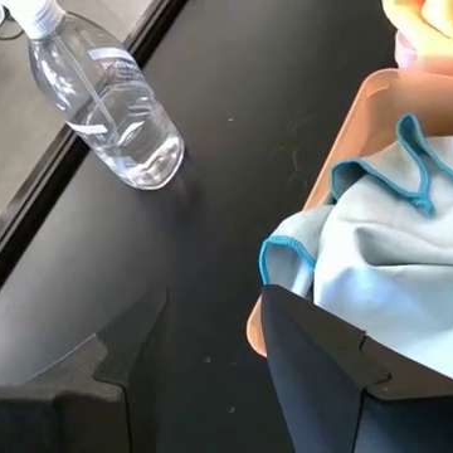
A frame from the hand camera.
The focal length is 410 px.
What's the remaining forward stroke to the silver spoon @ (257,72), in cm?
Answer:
Not in frame.
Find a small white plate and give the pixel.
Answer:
Not in view.
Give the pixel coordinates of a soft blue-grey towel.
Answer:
(439,215)
